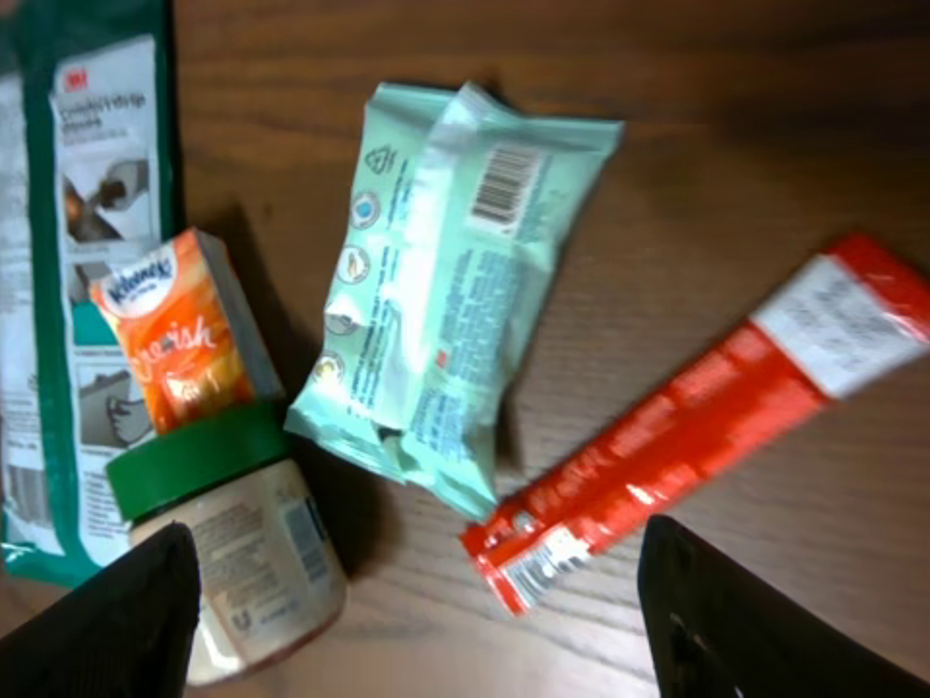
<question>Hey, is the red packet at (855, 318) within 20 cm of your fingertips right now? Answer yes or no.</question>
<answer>yes</answer>
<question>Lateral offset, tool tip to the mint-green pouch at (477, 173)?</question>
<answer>2.0 cm right</answer>
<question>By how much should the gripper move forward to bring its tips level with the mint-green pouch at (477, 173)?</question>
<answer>approx. 12.6 cm</answer>
